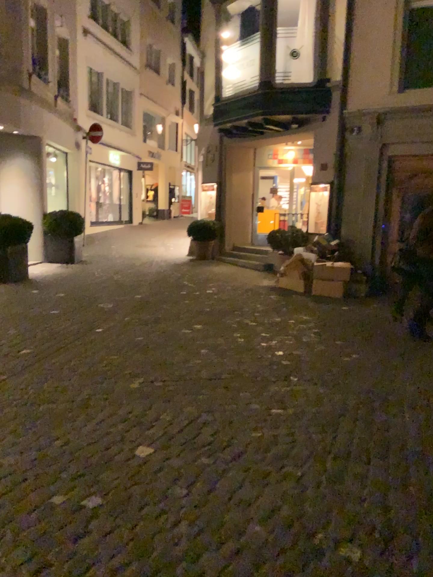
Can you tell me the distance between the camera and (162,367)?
13.5 feet

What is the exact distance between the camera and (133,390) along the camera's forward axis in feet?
11.8

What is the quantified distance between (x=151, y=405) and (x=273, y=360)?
152 centimetres

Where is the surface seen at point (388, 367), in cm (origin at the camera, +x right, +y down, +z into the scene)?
(160, 79, 443)

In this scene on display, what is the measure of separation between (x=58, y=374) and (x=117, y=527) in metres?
2.03

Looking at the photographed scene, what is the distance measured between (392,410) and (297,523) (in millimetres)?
1598

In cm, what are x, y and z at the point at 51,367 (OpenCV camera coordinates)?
(-138, 72, 402)

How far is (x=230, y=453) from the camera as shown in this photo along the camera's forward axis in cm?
270

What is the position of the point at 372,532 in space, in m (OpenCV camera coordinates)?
(0.69, 1.10, 2.09)

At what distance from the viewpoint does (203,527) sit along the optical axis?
2.07 m

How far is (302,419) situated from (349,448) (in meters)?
0.43

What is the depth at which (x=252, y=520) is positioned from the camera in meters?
2.12

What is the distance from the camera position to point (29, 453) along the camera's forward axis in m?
2.64

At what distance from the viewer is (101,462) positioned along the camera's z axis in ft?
8.40

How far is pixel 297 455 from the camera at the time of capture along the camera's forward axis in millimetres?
2711

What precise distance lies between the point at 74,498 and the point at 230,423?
114cm

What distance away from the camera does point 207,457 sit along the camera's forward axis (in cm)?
264
